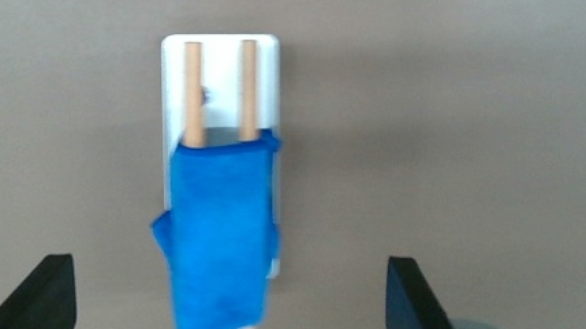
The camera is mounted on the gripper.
What's the lateral misalignment of the towel @ <220, 239> relative to the jaws, in cm? Format: JSON Count right as positive. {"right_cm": -2.2}
Quick one: depth of the towel @ <220, 239>, in cm? Format: JSON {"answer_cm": 39.5}
